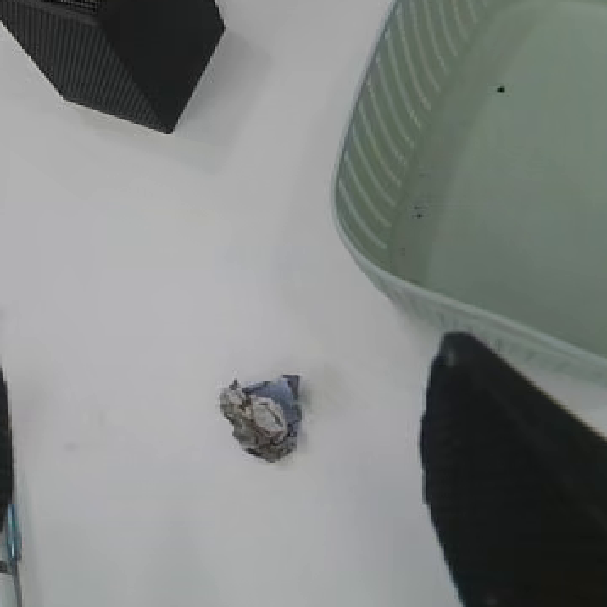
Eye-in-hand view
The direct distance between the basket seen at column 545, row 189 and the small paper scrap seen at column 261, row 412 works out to 16.2 cm.
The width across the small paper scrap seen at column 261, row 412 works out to 3.1 cm.
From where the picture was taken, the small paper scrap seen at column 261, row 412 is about 35.1 cm away.
